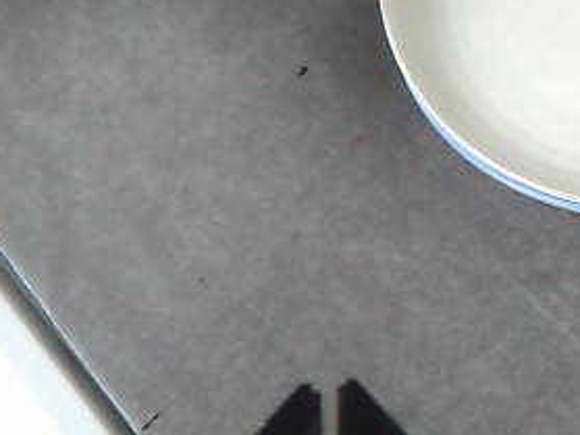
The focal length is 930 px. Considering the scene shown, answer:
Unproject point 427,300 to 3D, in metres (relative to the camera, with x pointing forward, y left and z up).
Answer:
(0.350, -0.051, -0.031)

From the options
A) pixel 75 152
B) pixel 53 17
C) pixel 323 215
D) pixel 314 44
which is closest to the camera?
pixel 323 215

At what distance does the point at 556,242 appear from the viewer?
33.9 centimetres

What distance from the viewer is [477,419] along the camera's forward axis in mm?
331

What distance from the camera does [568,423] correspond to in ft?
1.05

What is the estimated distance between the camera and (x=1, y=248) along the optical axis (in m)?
0.43

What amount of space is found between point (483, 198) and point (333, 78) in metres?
0.09

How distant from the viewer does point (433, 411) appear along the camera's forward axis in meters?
0.34

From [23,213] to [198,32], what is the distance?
0.11 m

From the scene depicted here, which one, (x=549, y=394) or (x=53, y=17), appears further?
(x=53, y=17)

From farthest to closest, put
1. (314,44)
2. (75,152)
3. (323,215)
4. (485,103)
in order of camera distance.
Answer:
1. (75,152)
2. (314,44)
3. (323,215)
4. (485,103)

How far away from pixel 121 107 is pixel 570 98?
0.20 metres

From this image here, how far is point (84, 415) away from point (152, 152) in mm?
114

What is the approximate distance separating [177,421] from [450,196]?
5.42 inches

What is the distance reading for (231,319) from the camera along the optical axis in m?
0.38

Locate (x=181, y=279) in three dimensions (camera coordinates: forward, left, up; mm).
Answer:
(389, 45, -26)

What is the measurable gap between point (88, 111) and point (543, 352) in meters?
0.23

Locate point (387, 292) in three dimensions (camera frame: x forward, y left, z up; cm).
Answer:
(35.7, -3.7, -2.9)

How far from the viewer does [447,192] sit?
36.1cm

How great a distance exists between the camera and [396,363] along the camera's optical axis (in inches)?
13.67

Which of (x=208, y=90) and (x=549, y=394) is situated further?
(x=208, y=90)

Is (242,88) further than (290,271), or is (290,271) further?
(242,88)

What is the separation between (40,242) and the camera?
41.9 cm
